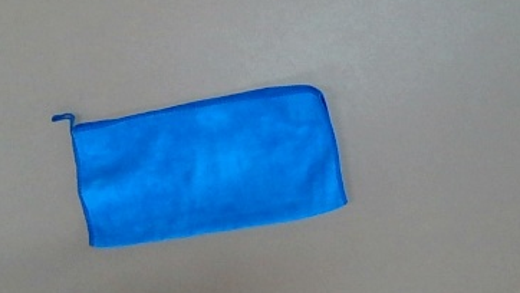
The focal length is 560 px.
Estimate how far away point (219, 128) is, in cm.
62.7
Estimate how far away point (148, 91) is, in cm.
62.9
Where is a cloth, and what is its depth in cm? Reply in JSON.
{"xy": [242, 160], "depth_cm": 63.0}
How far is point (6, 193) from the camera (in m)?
0.640
